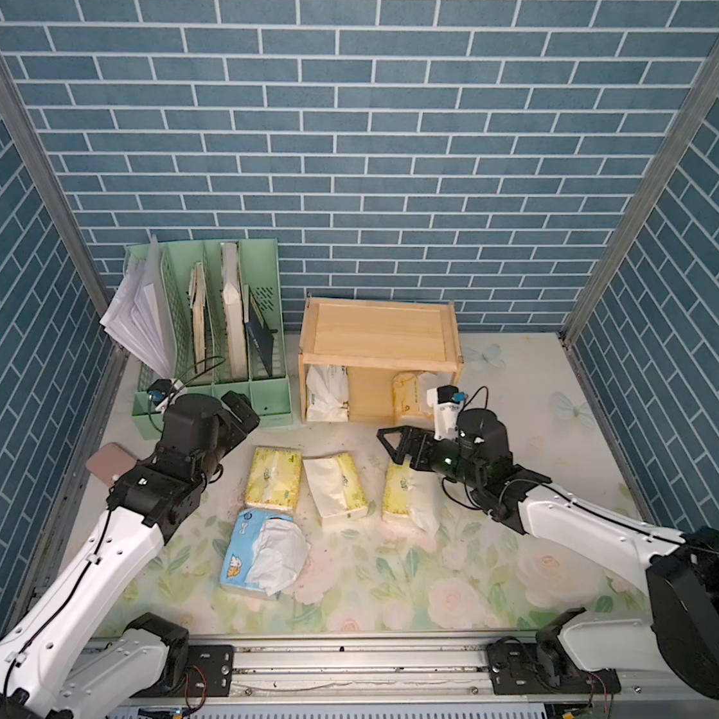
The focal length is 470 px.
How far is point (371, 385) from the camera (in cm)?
110.1
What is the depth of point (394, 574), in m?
0.852
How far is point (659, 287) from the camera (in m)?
0.946
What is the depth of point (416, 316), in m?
0.980
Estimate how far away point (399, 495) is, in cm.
91.0
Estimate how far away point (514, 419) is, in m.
1.073
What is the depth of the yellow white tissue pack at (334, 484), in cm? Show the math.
Real size ≈ 9.7 cm
Edge pixels: (311, 490), (358, 477)
Apparent size = √((358 − 311)² + (490 − 477)²) = 49 px
Distance from the camera = focal length × real size / apparent size = 470 × 9.7 / 49 = 93.0 cm
